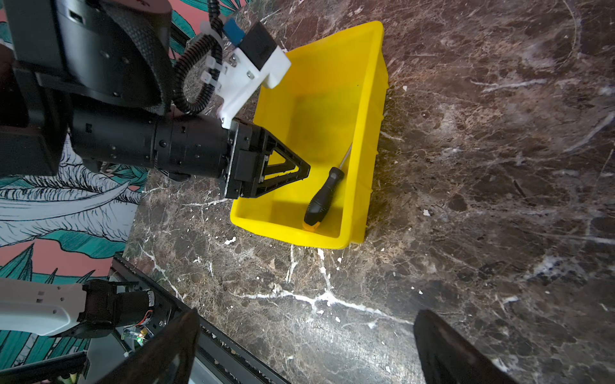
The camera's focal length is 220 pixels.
Which side of the fingers is the screwdriver on, and how far over, in centimeters?
Answer:
right 2.1
What is the depth gap between the gripper fingertips and the screwdriver, along the approach direction only, in centimeters? Just the number.
Answer:
18.2
